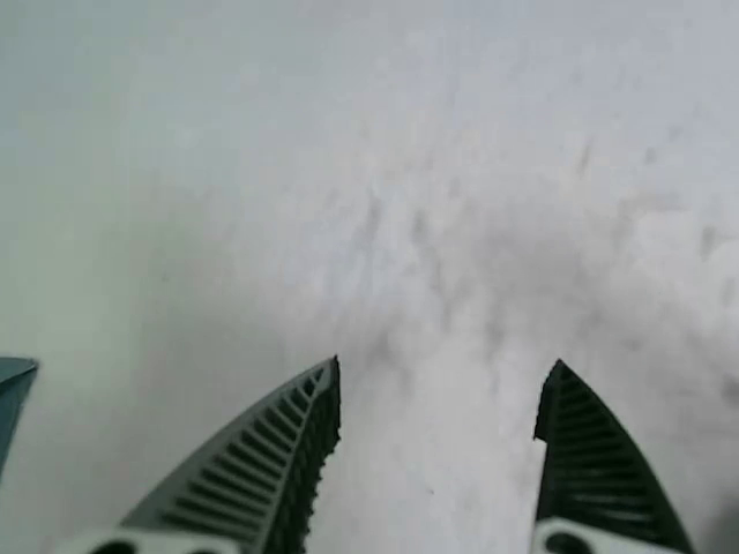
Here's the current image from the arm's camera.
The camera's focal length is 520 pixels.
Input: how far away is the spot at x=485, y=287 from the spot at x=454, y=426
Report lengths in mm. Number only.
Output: 48
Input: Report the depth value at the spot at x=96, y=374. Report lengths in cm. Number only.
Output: 18.9
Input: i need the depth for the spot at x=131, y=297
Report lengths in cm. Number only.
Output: 19.8
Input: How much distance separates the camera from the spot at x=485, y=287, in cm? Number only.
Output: 18.3
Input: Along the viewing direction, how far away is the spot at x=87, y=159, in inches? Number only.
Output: 8.7
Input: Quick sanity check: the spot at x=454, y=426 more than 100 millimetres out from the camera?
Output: Yes
